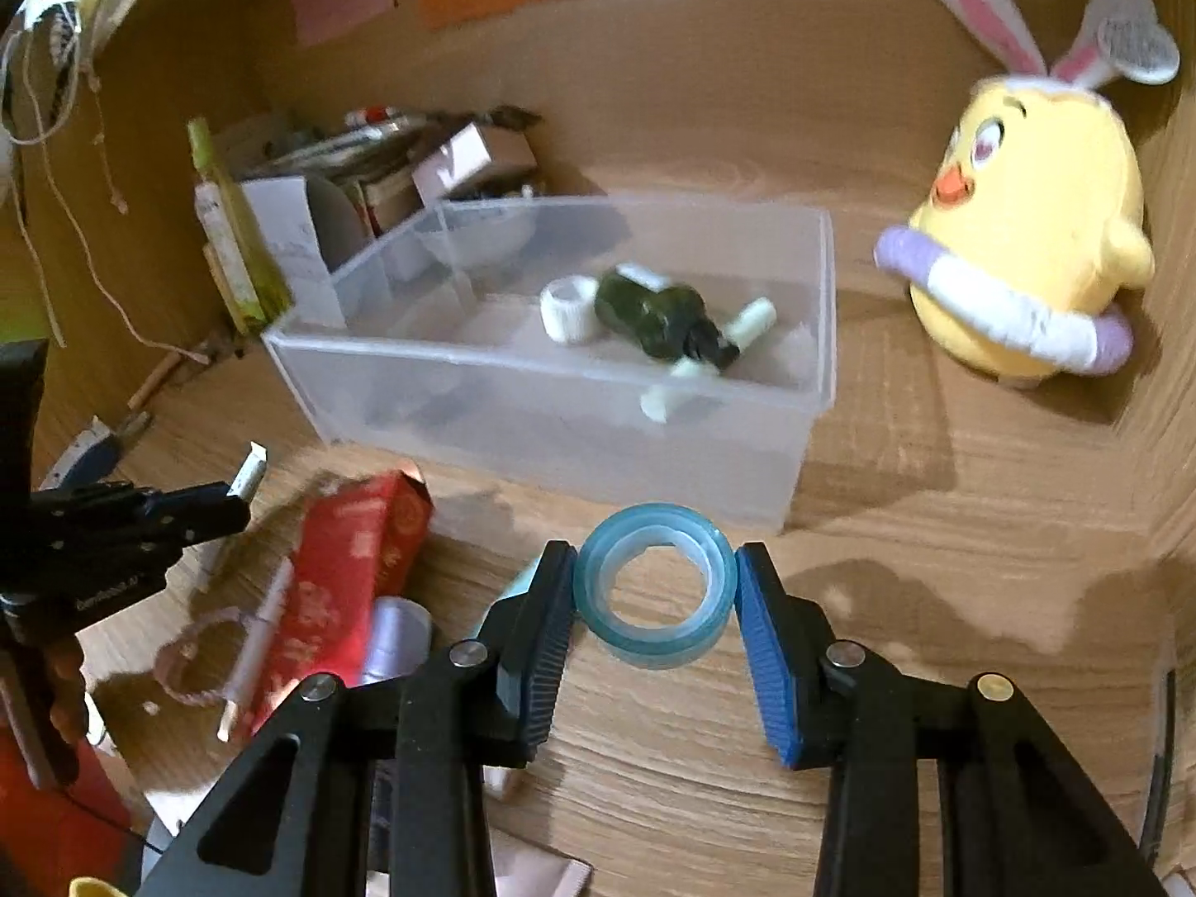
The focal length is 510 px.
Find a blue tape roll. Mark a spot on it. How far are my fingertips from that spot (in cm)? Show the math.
Where the fingertips would meet: pixel (655, 574), depth ≈ 12.9 cm
Blue tape roll: pixel (630, 531), depth ≈ 12.4 cm
Ahead = object depth - fingertip depth = 12.4 - 12.9 = -0.5 cm
Right of the fingertips ≈ -0.6 cm
Down from the fingertips ≈ -1.2 cm
Distance = √(ahead² + right² + down²) = √((-0.5)² + (-0.6)² + (-1.2)²) = 1.4 cm
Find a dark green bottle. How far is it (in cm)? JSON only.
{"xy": [662, 315], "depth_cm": 24.7}
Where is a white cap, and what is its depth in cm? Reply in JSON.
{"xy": [567, 300], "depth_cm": 28.9}
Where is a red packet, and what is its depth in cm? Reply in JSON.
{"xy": [364, 534], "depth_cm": 16.5}
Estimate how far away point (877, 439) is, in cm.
22.7
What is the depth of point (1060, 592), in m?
0.155
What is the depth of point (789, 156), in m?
0.321
